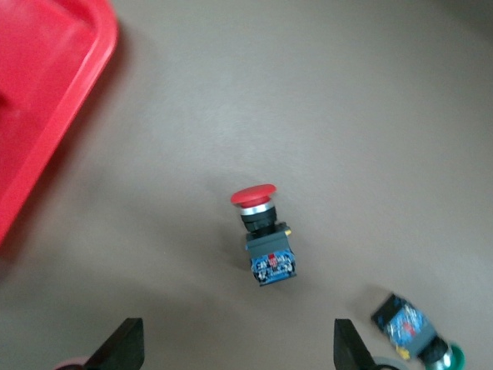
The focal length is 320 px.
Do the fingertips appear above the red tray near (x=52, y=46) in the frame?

No.

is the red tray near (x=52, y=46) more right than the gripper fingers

No.

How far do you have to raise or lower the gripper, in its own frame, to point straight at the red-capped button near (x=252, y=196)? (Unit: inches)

up by 2.4

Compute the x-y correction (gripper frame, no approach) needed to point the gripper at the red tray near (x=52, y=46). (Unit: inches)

left by 6.1 / up by 7.1

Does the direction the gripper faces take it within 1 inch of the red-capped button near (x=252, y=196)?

No.

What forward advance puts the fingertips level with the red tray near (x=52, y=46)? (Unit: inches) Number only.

4.3

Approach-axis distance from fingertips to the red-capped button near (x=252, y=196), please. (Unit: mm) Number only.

93

